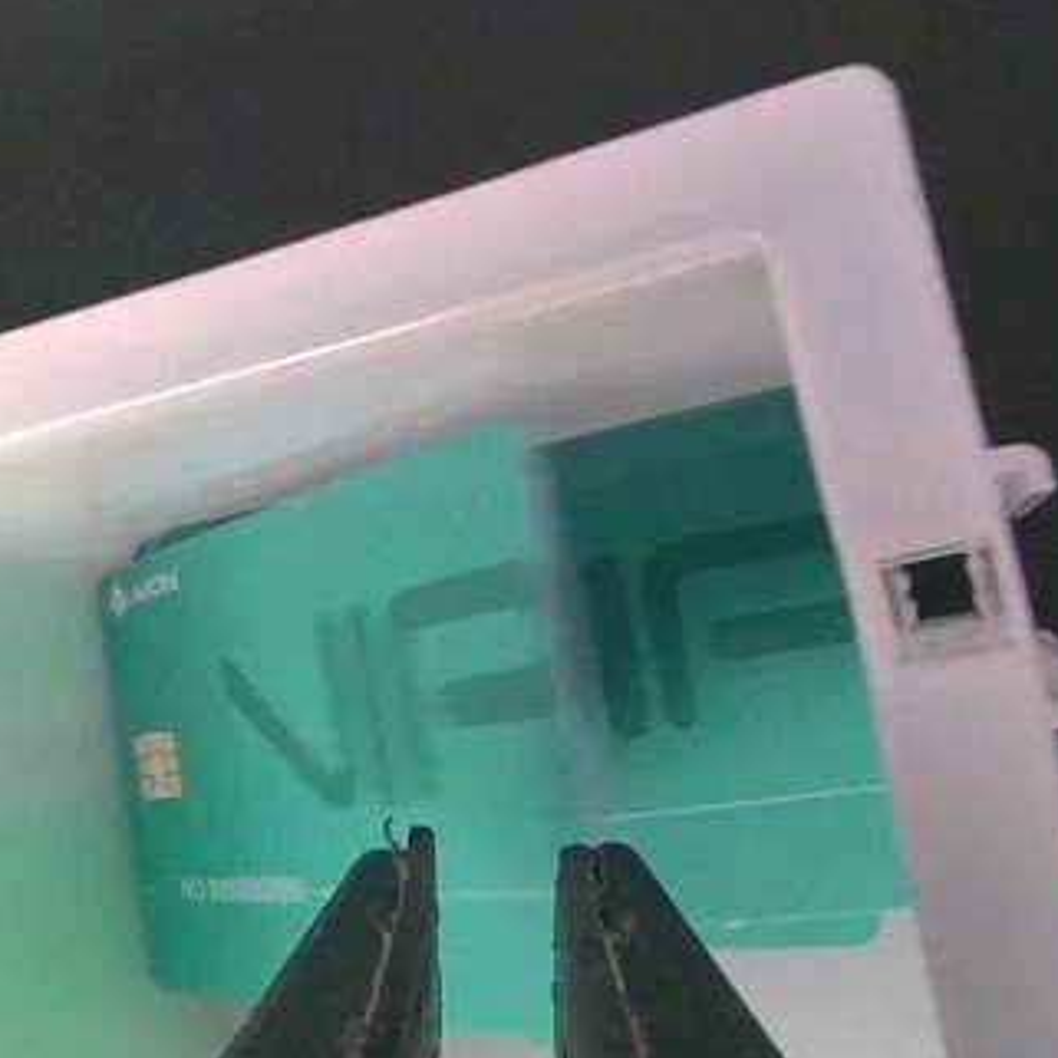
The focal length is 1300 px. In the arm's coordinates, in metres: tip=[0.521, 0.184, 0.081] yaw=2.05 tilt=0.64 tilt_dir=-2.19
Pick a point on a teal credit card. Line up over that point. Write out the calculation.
Teal credit card: at (374, 690)
Going straight down, the gripper lands at: (634, 812)
Offset right in the picture: about -0.024 m
Offset up in the picture: about 0.014 m
Picture right, in the arm's axes = (cos(yaw), sin(yaw)) = (cos(2.05), sin(2.05)) = (-0.461, 0.887)
Picture up, in the arm's axes = (-sin(yaw), cos(yaw)) = (-0.887, -0.461)
Move = offset right * picture right + offset up * picture up = -0.024 * (-0.461, 0.887) + 0.014 * (-0.887, -0.461) = (-0.001, -0.028) m
New position = tip + move = (0.521, 0.184) + (-0.001, -0.028) = (0.520, 0.156) m
Length of the move = sqrt((-0.001)^2 + (-0.028)^2) = 0.028 m
Lined up before the move (within 0.02 m)? 0.028 >= 0.02, so no
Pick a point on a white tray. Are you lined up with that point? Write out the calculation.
White tray: at (242, 327)
Going straight down, the gripper lands at: (634, 812)
Offset right in the picture: about -0.017 m
Offset up in the picture: about 0.043 m
Picture right, in the arm's axes = (cos(yaw), sin(yaw)) = (cos(2.05), sin(2.05)) = (-0.461, 0.887)
Picture up, in the arm's axes = (-sin(yaw), cos(yaw)) = (-0.887, -0.461)
Move = offset right * picture right + offset up * picture up = -0.017 * (-0.461, 0.887) + 0.043 * (-0.887, -0.461) = (-0.030, -0.035) m
New position = tip + move = (0.521, 0.184) + (-0.030, -0.035) = (0.491, 0.149) m
Length of the move = sqrt((-0.030)^2 + (-0.035)^2) = 0.046 m
Lined up (within 0.02 m)? 0.046 >= 0.02, so no
